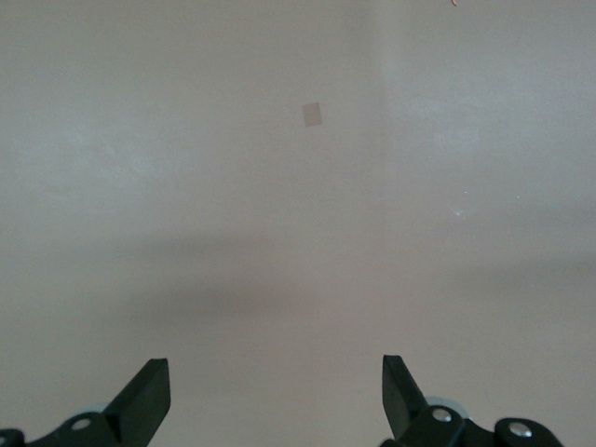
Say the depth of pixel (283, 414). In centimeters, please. 56.5 cm from the camera.
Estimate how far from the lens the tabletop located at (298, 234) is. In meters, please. It's about 0.519 m away.
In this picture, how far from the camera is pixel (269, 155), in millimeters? I'd estimate 505 mm.
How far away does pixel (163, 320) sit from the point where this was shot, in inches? Close to 21.7 in.
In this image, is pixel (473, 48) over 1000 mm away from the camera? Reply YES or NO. NO
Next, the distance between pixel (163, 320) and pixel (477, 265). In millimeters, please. Looks like 472 mm.
